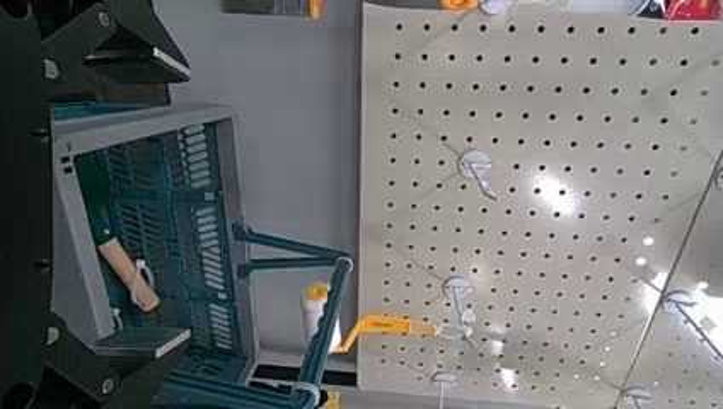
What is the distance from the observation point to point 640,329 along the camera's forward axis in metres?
0.499

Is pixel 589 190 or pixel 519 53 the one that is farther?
pixel 589 190

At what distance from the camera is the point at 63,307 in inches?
7.55

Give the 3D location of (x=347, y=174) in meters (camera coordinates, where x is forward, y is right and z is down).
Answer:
(0.494, -0.022, -0.046)

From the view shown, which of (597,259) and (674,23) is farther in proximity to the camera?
(597,259)

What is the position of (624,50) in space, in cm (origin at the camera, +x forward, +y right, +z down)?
(37.2, 26.5, -16.2)

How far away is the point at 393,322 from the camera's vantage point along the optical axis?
0.436 m

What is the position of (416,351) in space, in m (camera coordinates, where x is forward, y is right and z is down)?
(0.554, 0.080, 0.215)

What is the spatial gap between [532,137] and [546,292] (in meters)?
0.214

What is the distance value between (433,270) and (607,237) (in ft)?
0.709

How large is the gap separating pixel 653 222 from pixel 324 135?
414 mm

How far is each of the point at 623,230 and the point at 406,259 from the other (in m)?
0.266

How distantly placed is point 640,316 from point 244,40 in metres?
0.622

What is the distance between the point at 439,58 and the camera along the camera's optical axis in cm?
39.6

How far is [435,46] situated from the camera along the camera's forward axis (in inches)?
15.43

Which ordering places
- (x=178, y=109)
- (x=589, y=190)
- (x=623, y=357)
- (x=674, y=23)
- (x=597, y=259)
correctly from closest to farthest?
(x=178, y=109) < (x=674, y=23) < (x=589, y=190) < (x=597, y=259) < (x=623, y=357)

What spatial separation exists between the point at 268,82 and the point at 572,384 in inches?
23.97

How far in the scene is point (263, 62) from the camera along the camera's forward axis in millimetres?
450

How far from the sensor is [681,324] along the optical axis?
49.0 centimetres

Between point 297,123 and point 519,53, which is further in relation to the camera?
point 297,123

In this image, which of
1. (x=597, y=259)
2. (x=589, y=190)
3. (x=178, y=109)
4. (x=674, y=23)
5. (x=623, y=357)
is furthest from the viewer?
(x=623, y=357)

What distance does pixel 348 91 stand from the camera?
45.1 centimetres

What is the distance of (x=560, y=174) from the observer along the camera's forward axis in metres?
0.428
